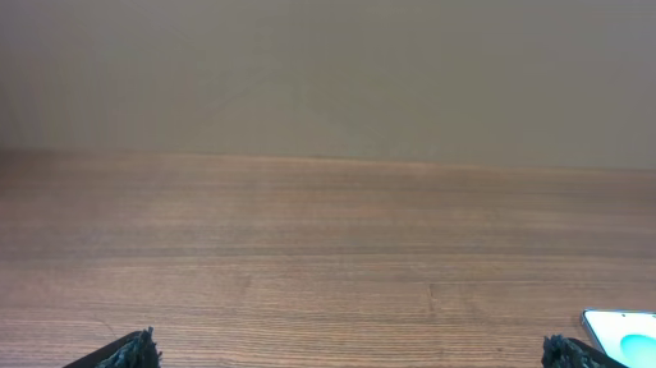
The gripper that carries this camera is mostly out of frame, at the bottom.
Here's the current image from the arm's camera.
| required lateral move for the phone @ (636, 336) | Right |
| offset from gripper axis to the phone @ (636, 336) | 8.7 inches to the right and 6.4 inches down |
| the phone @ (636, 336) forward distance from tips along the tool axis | 7.0 inches |
